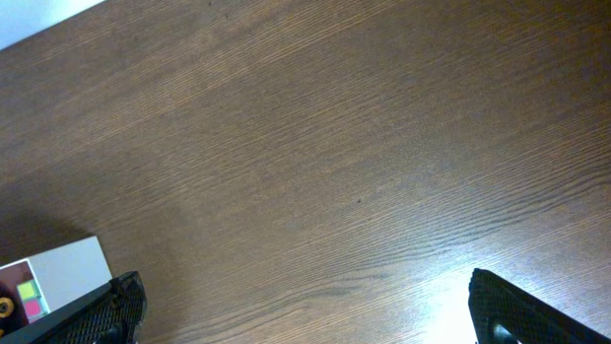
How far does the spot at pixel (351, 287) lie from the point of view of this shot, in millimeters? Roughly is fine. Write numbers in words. Three hundred sixty-three millimetres.
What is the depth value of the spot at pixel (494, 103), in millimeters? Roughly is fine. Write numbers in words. Three hundred fifty-five millimetres.
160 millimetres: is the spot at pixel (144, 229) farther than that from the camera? Yes.
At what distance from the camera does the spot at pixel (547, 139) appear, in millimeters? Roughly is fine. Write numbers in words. Three hundred fifty-four millimetres.
